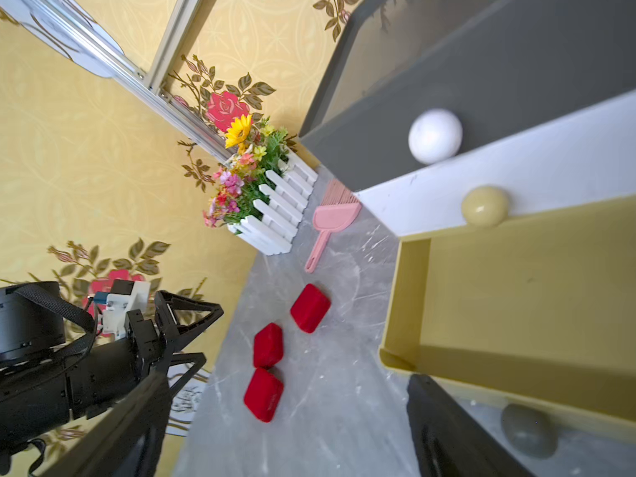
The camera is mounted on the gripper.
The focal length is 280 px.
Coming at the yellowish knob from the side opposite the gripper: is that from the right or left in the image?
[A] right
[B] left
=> [A]
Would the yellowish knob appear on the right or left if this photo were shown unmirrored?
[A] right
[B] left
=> [A]
